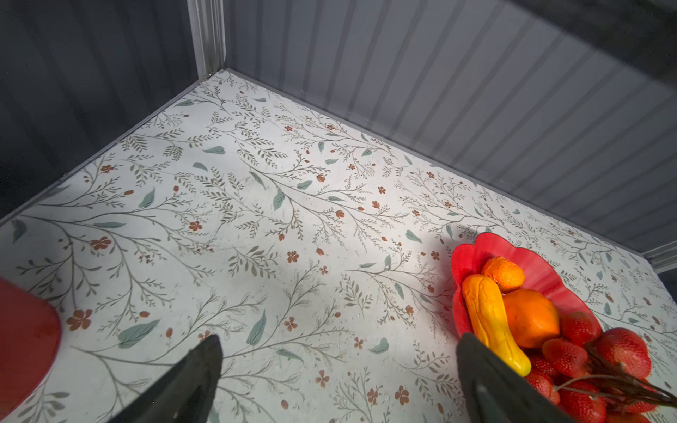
> Of the left or right border of the picture, which does the larger orange fruit seen at (x=529, y=316) sit away from?
1) left
2) right
1
> For a person standing where the camera is and facing the same way, which hand, right or left, is nearer to the larger orange fruit seen at (x=529, y=316)?
1) right
2) left
1
> Would cropping away the right half of this picture keep the yellow oblong fruit seen at (x=491, y=321) in view?
1) no
2) yes
1
